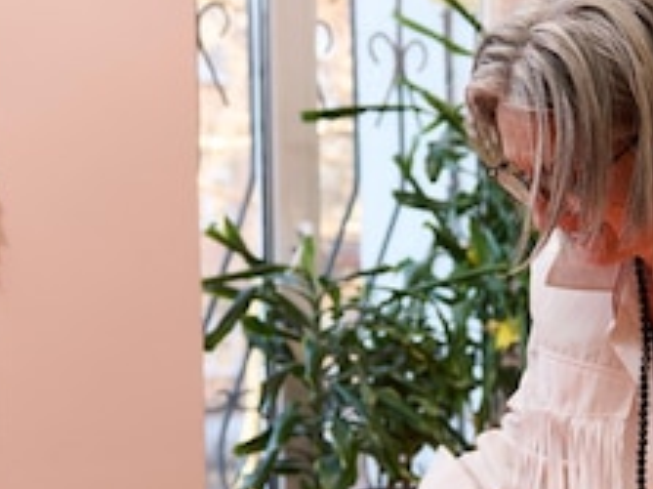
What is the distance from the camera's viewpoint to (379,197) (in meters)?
3.22

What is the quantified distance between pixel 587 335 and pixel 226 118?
4.69ft

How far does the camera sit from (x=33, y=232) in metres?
2.28

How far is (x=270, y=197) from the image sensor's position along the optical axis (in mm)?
3028

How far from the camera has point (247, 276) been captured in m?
2.74

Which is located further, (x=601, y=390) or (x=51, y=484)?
(x=51, y=484)

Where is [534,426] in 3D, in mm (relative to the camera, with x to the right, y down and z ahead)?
(196, 171, 1679)

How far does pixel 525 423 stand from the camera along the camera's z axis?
1688mm

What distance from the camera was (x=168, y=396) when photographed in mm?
2411

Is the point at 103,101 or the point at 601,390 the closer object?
the point at 601,390

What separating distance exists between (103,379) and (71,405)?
2.4 inches

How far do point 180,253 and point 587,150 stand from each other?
1.12 meters

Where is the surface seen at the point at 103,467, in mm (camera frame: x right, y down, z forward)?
(-286, 287, 2324)

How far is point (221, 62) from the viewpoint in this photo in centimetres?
298

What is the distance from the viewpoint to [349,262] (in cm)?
317

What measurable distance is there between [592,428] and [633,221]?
0.29 metres

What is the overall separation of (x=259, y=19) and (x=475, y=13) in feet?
1.82

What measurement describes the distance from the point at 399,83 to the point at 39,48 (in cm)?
100

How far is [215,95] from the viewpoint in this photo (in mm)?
2965

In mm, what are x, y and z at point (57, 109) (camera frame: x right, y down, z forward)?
(-340, -169, 2316)
